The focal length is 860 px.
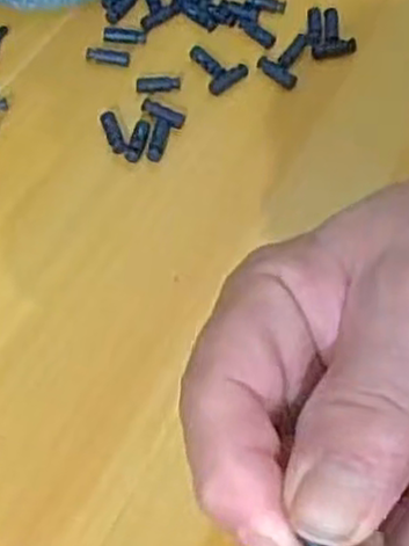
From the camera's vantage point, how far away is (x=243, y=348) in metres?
0.20

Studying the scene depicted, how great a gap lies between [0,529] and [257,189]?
0.19m

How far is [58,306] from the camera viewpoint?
0.36 meters

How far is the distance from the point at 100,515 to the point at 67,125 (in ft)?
0.65

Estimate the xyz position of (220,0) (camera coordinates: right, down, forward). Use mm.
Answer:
(9, -152, 477)

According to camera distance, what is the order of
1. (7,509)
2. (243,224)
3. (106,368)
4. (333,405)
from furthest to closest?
(243,224)
(106,368)
(7,509)
(333,405)

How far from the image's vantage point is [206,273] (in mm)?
380

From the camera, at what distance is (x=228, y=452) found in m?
0.18

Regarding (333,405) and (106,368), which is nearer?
(333,405)

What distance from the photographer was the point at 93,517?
0.32 m

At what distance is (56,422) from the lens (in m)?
0.33

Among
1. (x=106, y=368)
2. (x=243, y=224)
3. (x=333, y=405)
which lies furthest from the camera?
(x=243, y=224)

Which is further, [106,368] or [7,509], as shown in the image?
[106,368]

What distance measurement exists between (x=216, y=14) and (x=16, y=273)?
0.20 metres

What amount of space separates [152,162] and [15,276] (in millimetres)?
92

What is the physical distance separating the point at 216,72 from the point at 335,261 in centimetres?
26.1

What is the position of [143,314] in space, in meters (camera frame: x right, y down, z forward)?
(-0.027, 0.018, 0.367)

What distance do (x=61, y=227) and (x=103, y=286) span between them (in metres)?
0.04

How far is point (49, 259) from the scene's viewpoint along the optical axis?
378mm

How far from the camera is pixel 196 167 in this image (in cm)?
41.5

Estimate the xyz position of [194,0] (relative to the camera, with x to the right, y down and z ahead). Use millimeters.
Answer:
(-6, -152, 475)

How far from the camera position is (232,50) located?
458 mm

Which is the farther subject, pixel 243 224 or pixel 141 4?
pixel 141 4
